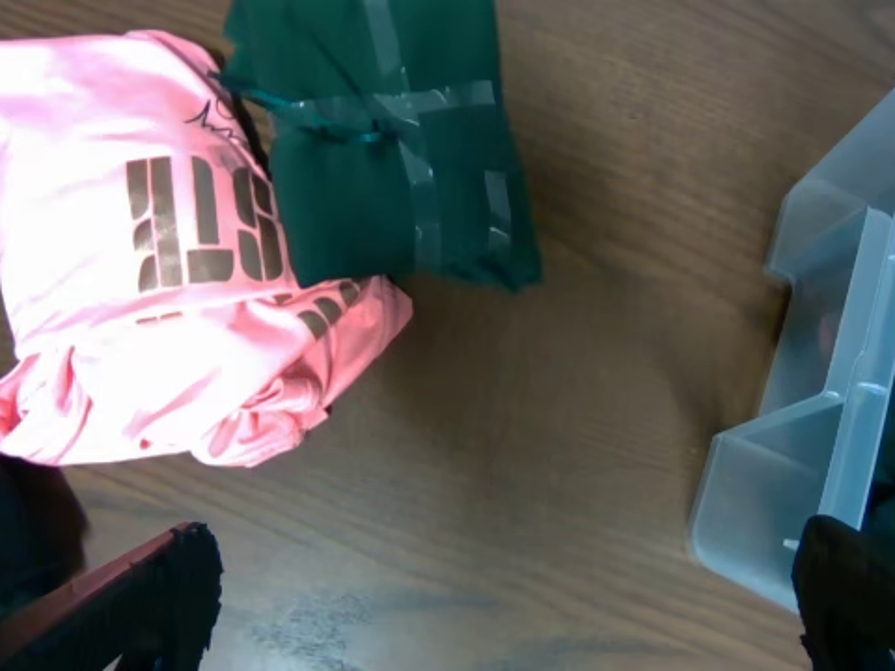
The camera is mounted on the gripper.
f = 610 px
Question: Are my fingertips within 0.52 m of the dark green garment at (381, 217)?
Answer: Yes

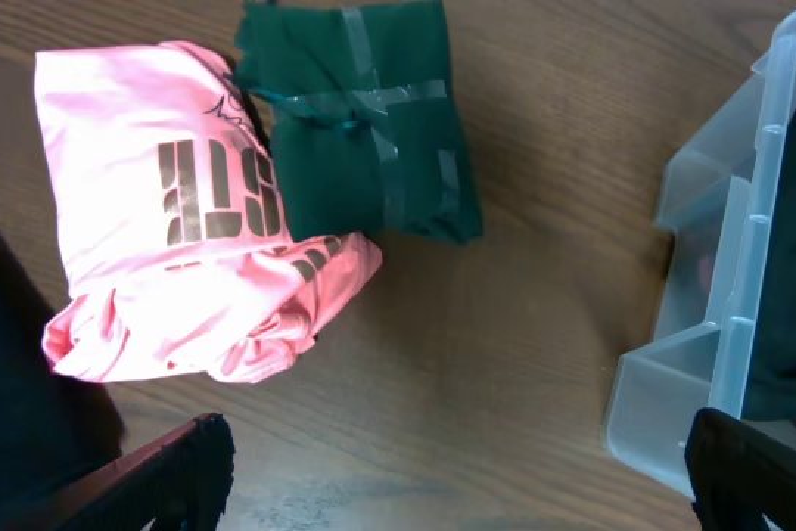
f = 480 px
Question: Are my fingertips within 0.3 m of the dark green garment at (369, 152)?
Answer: Yes

